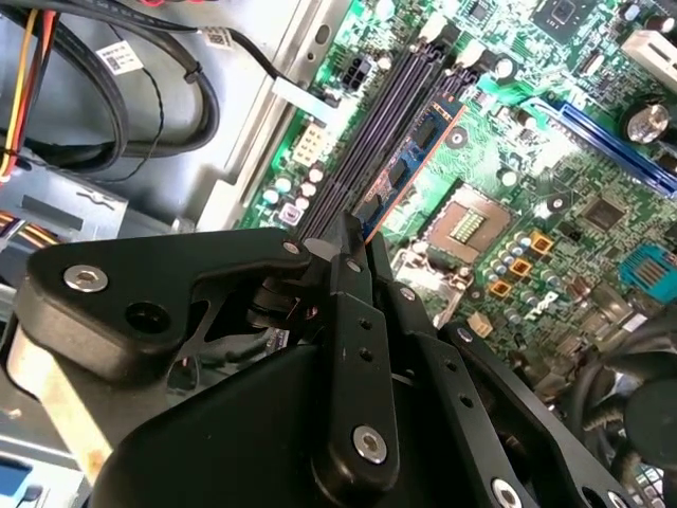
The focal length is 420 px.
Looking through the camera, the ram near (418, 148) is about 14 centimetres away.
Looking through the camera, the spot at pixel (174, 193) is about 25 centimetres away.
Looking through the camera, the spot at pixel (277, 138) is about 23 centimetres away.
